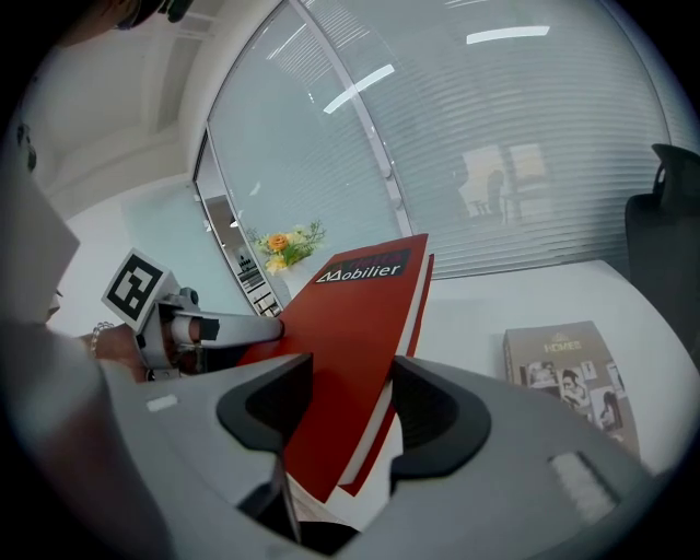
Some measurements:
> what is distance of the spot at pixel (418, 386) to the camera
(in mm) Tell me briefly.
Roughly 73mm from the viewpoint.
> Range to the spot at pixel (244, 260)? (in mm) Tell me briefly.
Maybe 2041mm.
> The spot at pixel (338, 369) vs the spot at pixel (271, 131): is the first one nearer the camera?
yes
> For this image, determine the depth of the spot at pixel (429, 381). (in mm) Tell me briefly.
Roughly 66mm from the viewpoint.
> Find out if the spot at pixel (398, 347) is farther than 56mm from the camera
yes
